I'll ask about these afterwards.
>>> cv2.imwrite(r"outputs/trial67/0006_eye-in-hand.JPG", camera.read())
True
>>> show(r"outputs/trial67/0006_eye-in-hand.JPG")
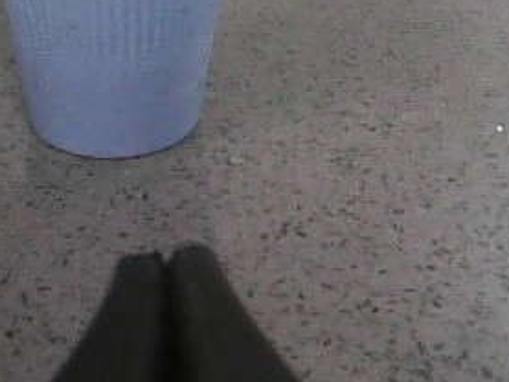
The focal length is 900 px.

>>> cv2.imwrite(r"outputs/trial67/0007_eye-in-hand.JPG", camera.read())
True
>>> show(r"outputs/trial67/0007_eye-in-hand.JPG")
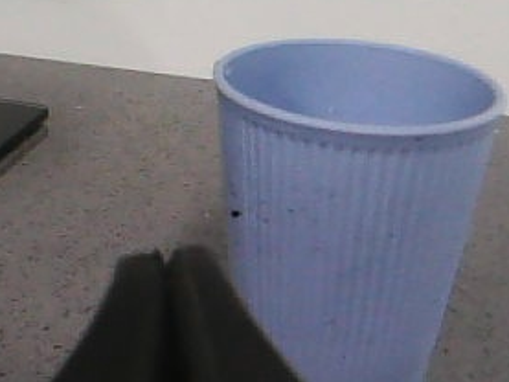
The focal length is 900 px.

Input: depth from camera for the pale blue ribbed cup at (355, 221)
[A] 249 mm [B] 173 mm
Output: A
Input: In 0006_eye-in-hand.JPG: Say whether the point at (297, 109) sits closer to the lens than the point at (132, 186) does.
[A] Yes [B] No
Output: B
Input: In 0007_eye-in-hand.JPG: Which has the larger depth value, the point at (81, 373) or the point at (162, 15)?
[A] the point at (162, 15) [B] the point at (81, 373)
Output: A
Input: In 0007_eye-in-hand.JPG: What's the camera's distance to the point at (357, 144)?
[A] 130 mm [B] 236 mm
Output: B
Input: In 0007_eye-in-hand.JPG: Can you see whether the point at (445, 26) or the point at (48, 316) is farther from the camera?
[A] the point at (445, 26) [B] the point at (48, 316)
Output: A
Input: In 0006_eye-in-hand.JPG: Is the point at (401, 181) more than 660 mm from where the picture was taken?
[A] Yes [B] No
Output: B
